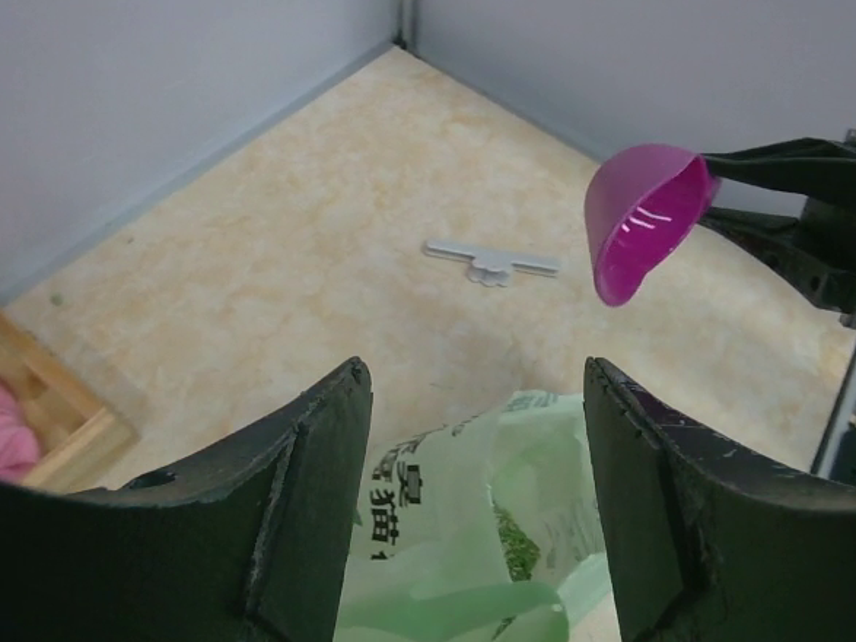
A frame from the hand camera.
Relative to the gripper, the bag located at column 438, row 533 is on the left.
